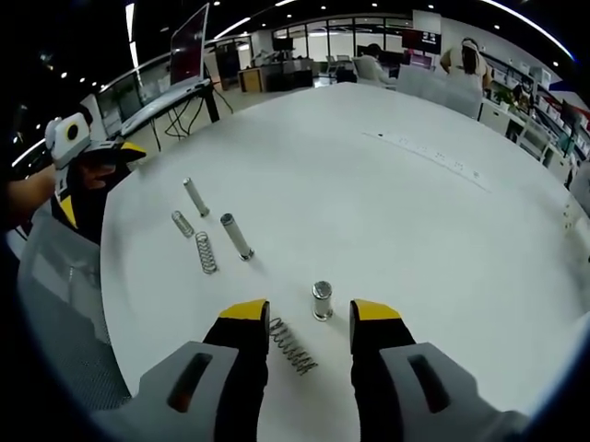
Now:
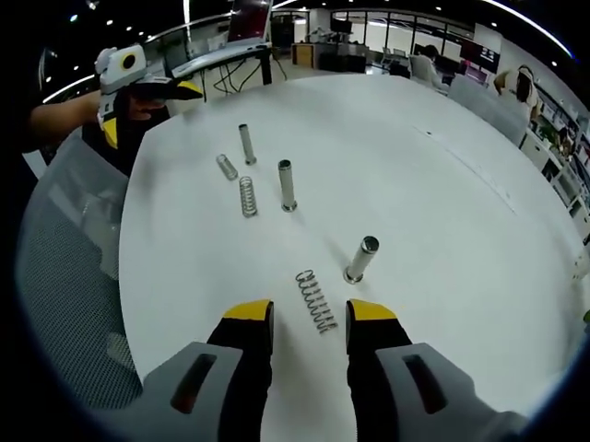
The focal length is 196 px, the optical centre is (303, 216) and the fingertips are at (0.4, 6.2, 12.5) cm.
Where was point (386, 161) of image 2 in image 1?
[339, 180]
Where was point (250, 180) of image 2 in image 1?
[205, 234]
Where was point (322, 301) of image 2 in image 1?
[295, 345]
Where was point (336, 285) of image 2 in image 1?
[307, 326]
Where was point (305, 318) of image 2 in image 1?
[282, 362]
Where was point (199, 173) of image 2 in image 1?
[159, 233]
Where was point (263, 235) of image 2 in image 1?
[227, 289]
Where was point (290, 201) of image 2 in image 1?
[245, 250]
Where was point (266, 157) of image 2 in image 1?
[218, 205]
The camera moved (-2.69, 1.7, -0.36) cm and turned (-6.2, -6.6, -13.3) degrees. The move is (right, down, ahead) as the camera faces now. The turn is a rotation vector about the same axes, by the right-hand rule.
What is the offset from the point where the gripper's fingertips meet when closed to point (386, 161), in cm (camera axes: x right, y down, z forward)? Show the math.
Match in image 1: (339, 180)
Lens distortion: too large to triangulate
Estimated depth ≈ 25.8 cm
Right of the camera ≈ 12.1 cm
Down from the camera ≈ -7.9 cm
Offset = (right, down, depth) − fingertips = (12.1, -7.9, 25.8) − (0.4, 6.2, 12.5) = (11.7, -14.1, 13.3) cm
Between the fingers? no
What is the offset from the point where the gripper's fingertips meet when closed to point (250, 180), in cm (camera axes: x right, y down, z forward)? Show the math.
Match in image 1: (205, 234)
Lens distortion: too large to triangulate
Estimated depth ≈ 22.6 cm
Right of the camera ≈ -6.4 cm
Down from the camera ≈ -4.3 cm
Offset = (right, down, depth) − fingertips = (-6.4, -4.3, 22.6) − (0.4, 6.2, 12.5) = (-6.8, -10.5, 10.1) cm
Between the fingers? no
